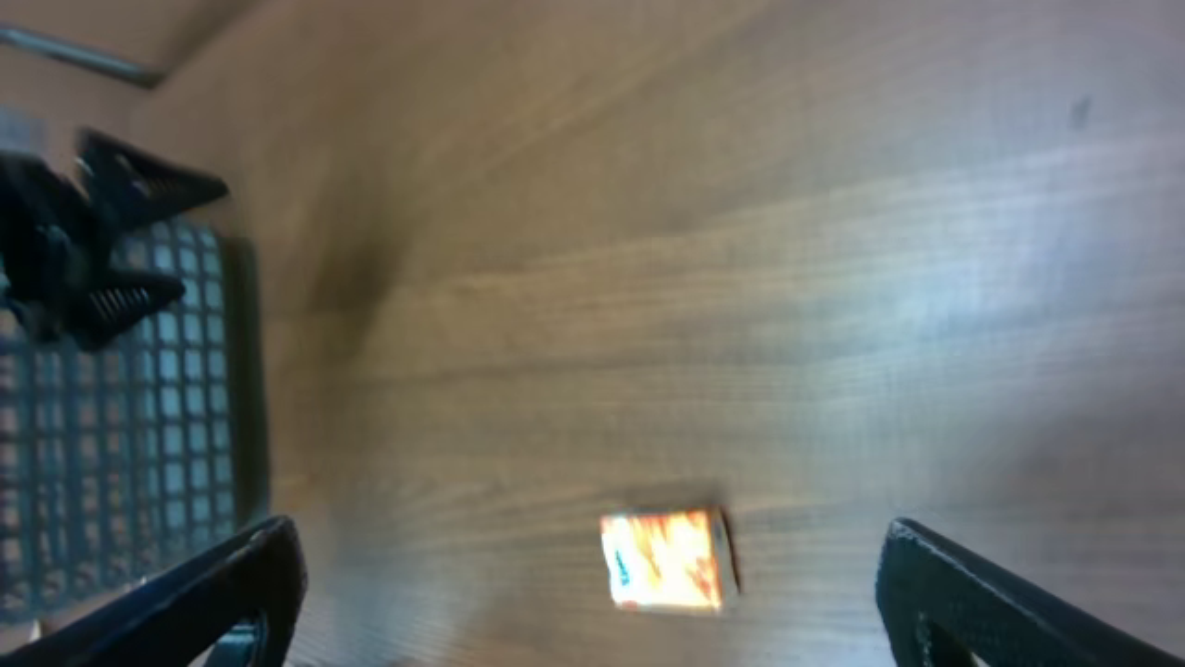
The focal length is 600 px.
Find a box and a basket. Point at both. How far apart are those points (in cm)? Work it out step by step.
Box: at (667, 558), depth: about 34.6 cm
Basket: at (130, 427), depth: about 54.6 cm
Offset across the image: about 46.7 cm
Depth offset = 54.6 - 34.6 = 20.0 cm
Total distance = sqrt(offset across the image^2 + depth offset^2) = sqrt(46.7^2 + 20.0^2) = 50.8 cm
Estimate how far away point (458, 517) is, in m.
0.487
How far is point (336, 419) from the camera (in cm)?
58.8
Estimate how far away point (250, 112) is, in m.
0.695
